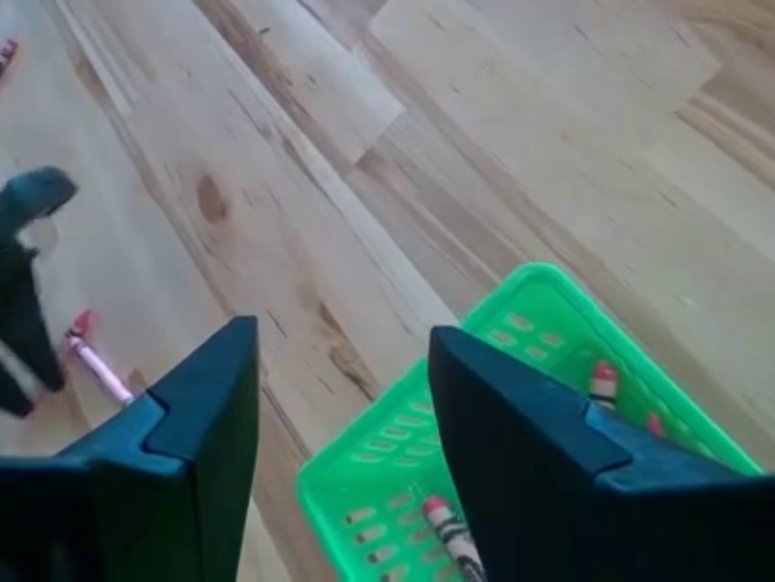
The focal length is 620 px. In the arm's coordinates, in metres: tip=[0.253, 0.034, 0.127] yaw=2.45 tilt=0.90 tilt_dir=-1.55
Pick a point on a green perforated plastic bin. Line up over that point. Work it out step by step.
Green perforated plastic bin: pixel (369, 479)
Where the gripper would land: (587, 381)
Offset right in the picture ≈ -0.068 m
Offset up in the picture ≈ -0.033 m
Picture right, in the arm's axes = (cos(yaw), sin(yaw)) = (cos(2.45), sin(2.45)) = (-0.770, 0.638)
Picture up, in the arm's axes = (-sin(yaw), cos(yaw)) = (-0.638, -0.770)
Move = offset right · picture right + offset up · picture up = -0.068 · (-0.770, 0.638) + (-0.033) · (-0.638, -0.770) = (0.073, -0.018) m
New position = tip + move = (0.253, 0.034) + (0.073, -0.018) = (0.326, 0.016) m
Distance to move = √(0.073² + (-0.018)²) = 0.075 m
Lined up already (within 0.02 m)? 0.075 ≥ 0.02, so no
